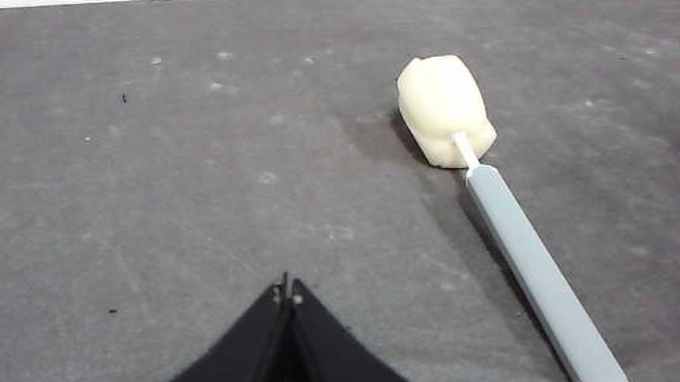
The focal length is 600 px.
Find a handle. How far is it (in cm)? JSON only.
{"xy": [598, 376], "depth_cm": 24.5}
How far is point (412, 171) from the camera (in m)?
0.402
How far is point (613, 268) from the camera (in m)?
0.319
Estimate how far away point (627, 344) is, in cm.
27.5
